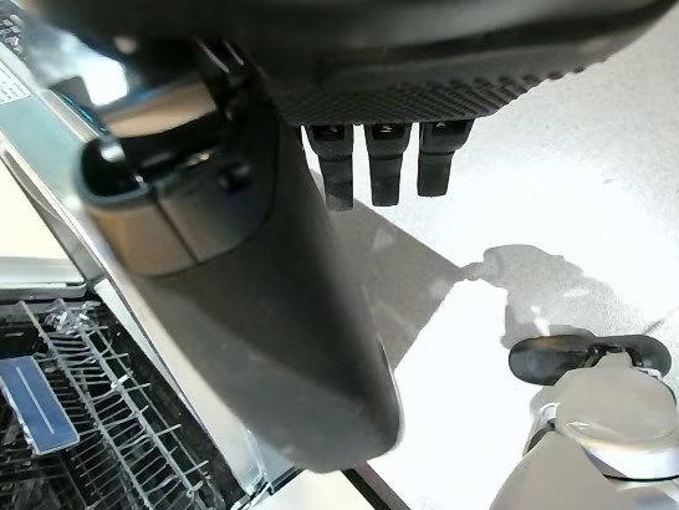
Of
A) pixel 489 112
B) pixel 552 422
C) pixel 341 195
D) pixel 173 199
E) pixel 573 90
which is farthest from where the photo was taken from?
pixel 573 90

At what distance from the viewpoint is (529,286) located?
606 mm

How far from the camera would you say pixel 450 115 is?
82 millimetres

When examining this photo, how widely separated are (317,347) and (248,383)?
0.016 metres

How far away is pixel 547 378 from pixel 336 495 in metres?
0.412

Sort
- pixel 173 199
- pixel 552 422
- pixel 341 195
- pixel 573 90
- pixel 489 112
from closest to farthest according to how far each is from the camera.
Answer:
pixel 173 199
pixel 489 112
pixel 341 195
pixel 552 422
pixel 573 90

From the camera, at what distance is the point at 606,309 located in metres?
0.561

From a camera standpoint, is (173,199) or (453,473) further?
(453,473)

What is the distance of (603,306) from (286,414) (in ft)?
2.110

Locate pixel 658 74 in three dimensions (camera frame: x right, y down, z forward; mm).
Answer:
(468, -265, 543)

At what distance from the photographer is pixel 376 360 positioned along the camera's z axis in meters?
0.088

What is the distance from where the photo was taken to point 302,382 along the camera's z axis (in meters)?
0.074

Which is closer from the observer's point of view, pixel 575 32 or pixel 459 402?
pixel 575 32

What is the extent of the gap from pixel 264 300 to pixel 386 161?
107 millimetres

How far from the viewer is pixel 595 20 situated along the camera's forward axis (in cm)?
5.4

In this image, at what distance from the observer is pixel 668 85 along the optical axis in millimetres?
537

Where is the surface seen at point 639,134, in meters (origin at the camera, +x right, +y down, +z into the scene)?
(0.447, -0.178, 0.549)

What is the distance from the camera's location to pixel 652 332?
538mm

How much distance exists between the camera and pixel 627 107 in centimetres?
55.8

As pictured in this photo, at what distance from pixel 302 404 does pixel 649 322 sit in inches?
26.20

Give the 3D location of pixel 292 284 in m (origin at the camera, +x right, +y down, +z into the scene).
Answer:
(-0.008, 0.005, 0.067)

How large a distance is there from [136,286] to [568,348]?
595mm

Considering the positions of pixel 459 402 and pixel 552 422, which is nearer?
pixel 552 422
